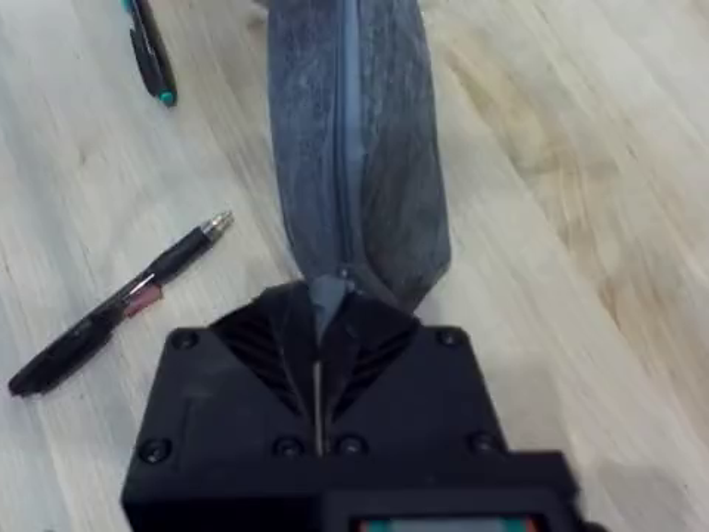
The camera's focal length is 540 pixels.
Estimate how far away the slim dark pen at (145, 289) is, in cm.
27.7
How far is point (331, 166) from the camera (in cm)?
22.0
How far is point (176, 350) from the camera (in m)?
0.143
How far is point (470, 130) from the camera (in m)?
0.294
